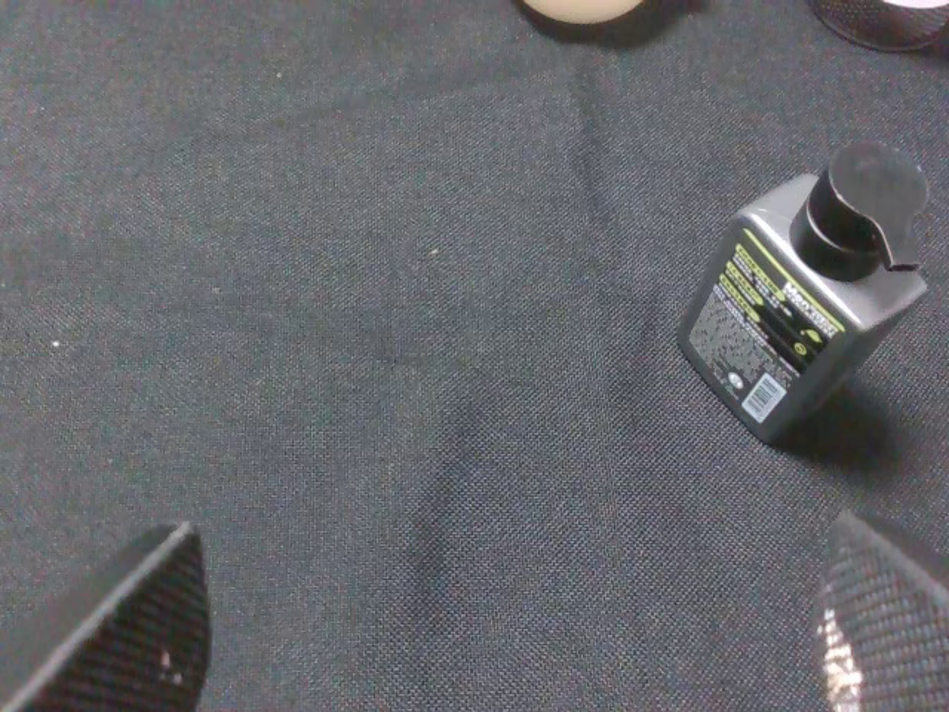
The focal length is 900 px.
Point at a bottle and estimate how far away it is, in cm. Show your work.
Pixel: (811, 278)
Endpoints: (742, 207), (879, 344)
Apparent size = sqrt((879 - 742)**2 + (344 - 207)**2) = 194 px
Real size ~ 6.7 cm
Depth = focal length * real size / apparent size = 900 * 6.7 / 194 = 31.1 cm
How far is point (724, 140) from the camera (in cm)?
45.9
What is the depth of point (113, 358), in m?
0.392
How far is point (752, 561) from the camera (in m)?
0.361
